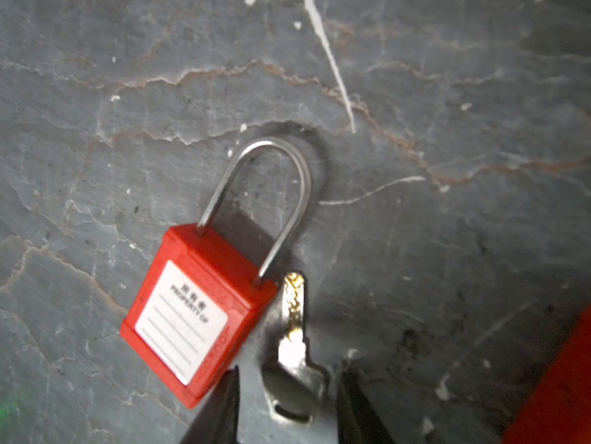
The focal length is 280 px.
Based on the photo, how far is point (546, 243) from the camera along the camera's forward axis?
0.252 feet

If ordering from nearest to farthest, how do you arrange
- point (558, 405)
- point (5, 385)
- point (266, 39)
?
point (558, 405) → point (266, 39) → point (5, 385)

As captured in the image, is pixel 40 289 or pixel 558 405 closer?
pixel 558 405

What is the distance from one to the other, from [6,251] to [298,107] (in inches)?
7.00

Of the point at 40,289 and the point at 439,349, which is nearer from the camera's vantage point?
the point at 439,349

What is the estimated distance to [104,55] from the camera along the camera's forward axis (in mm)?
117

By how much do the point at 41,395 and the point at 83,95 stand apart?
0.501 ft

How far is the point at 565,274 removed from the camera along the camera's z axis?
76 millimetres

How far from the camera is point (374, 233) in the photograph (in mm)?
90

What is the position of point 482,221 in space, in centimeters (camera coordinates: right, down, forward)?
(5.2, 0.0, 8.1)

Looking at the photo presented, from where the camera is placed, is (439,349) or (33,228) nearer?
(439,349)

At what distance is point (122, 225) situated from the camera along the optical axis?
12.2 centimetres

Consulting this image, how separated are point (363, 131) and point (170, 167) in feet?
0.246

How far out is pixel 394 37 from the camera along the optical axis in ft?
0.274

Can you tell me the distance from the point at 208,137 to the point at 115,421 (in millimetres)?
135

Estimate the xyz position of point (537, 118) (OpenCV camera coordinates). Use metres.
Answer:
(0.063, -0.025, 0.075)

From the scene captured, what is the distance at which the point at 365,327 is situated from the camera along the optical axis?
93mm

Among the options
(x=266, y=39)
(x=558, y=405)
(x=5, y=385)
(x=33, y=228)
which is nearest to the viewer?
(x=558, y=405)

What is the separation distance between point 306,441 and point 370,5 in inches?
5.42

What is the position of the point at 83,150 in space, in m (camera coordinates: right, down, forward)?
(-0.097, -0.031, 0.126)

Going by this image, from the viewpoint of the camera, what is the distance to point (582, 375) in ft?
0.223

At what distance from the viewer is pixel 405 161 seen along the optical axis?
0.280 ft

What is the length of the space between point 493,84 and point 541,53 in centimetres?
1.1
